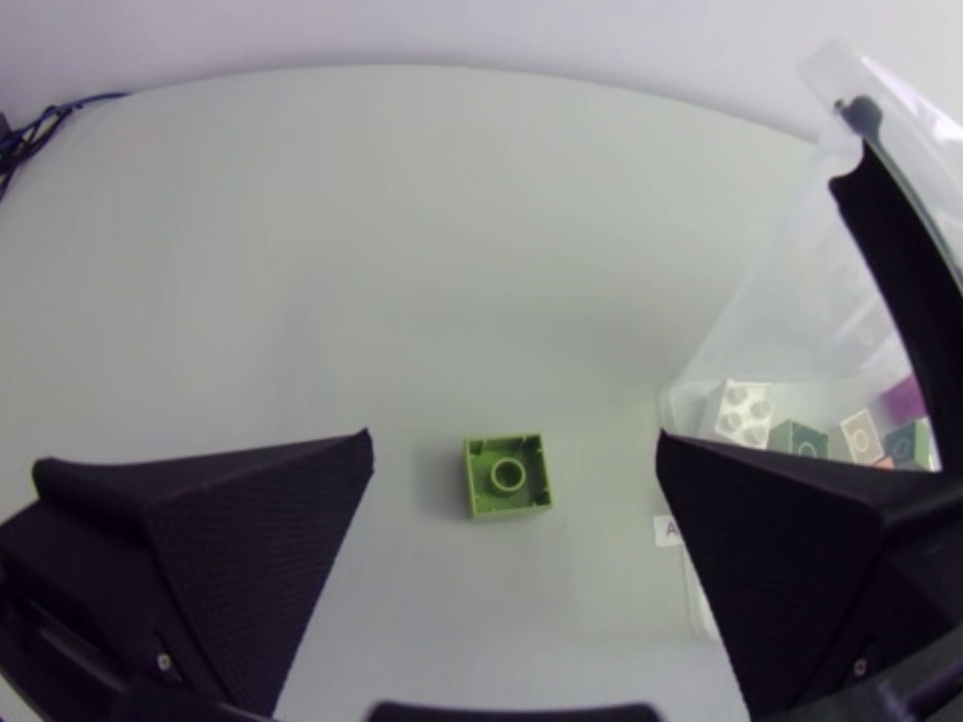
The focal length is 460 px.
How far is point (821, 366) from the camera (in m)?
0.230
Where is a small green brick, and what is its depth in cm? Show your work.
Pixel: (506, 474)
Edge pixels: (468, 478), (546, 469)
Apparent span = √((546 − 468)² + (478 − 469)²) = 79 px
Actual span ≈ 3.1 cm
Depth = focal length × actual span ÷ apparent span = 460 × 3.1 ÷ 79 = 18.1 cm
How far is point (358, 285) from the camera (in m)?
0.228
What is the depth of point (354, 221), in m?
0.250
